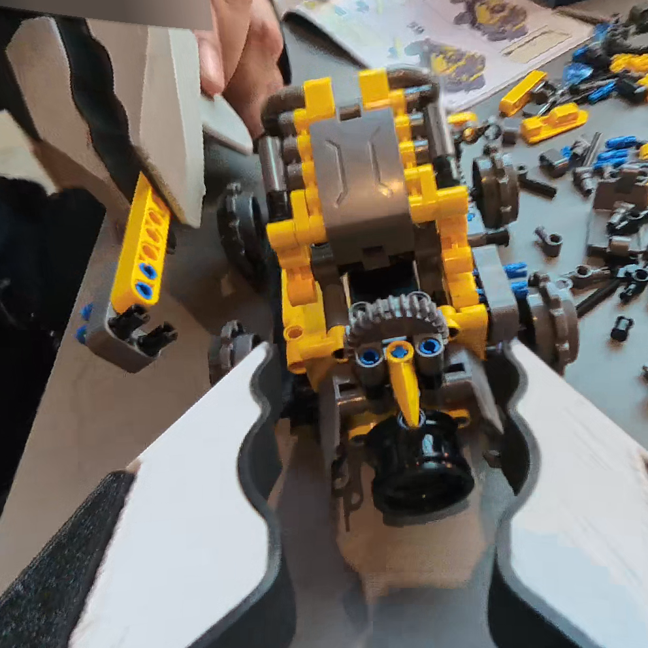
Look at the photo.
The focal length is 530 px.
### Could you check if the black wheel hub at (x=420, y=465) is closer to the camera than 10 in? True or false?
true

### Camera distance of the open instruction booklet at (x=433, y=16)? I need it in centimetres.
Roughly 38.4 cm from the viewpoint.

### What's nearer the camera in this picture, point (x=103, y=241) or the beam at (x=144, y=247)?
The beam at (x=144, y=247) is closer.

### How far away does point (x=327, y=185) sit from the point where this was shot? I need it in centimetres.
Maybe 15.2 cm.

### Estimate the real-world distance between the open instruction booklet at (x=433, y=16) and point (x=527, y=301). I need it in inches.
Roughly 11.5 in in a straight line.

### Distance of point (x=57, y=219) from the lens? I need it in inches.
About 17.2 in.

